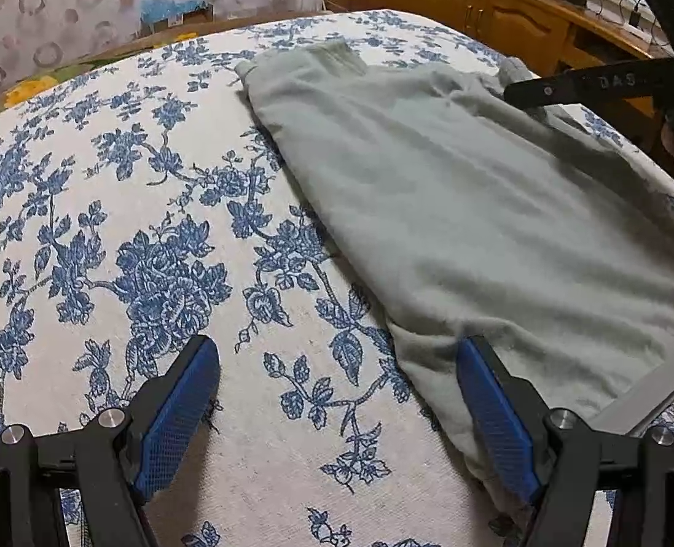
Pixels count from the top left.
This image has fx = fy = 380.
Taking the point at (119,302) as the closer one, how much farther is the point at (571,97)?
Around 3.5 cm
Checking: how far is the point at (489,477) from my camera right now?
Around 9.3 cm
From the camera, how far is the point at (132,513)?
Around 4.9 cm
The point at (330,497): less than 3.8 cm from camera?
Nope
